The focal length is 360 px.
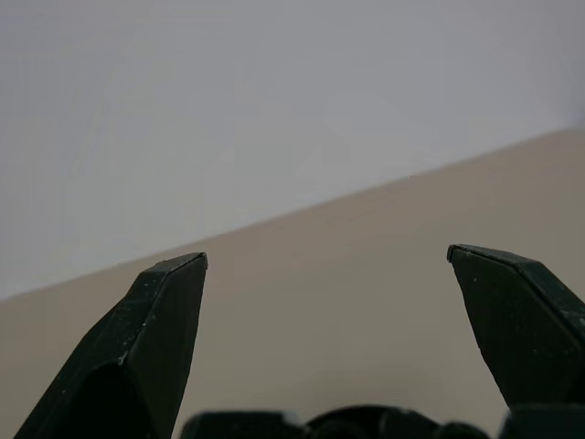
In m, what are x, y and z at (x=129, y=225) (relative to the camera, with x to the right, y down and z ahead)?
(-0.260, 0.006, 0.572)

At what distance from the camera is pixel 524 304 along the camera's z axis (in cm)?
7.1

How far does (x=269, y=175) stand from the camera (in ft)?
1.956

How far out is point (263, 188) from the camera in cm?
60.2

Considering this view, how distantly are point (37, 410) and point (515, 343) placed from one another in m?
0.088

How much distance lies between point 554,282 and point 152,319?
77 mm

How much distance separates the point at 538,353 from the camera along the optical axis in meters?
0.068

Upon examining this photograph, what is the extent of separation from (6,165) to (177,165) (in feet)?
0.765

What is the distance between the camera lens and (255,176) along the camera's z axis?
1.940 feet

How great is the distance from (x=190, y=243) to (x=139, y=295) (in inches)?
21.72

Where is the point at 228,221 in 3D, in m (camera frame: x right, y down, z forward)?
(-0.109, 0.000, 0.609)

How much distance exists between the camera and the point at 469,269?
93 millimetres

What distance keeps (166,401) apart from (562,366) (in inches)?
2.84

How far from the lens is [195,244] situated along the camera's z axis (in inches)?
23.66

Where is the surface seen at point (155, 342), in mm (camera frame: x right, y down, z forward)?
(-25, 22, 67)

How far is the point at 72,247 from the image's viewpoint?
1.856 ft

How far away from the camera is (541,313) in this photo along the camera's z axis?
0.217ft

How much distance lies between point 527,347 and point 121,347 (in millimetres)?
76
